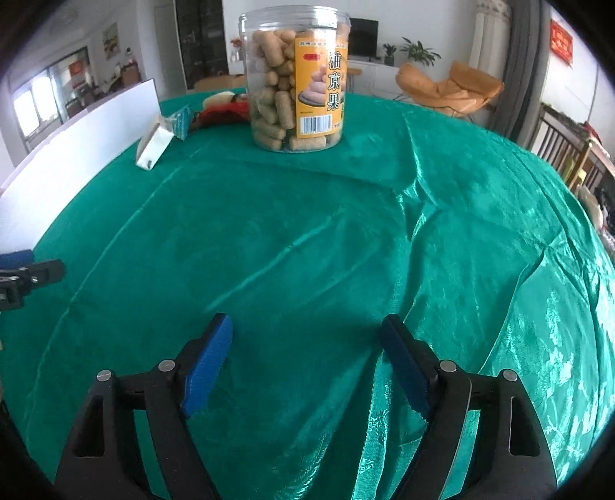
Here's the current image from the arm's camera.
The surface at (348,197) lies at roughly 18 cm from the camera.
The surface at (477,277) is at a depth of 13 cm.
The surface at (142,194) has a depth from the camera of 20 cm.
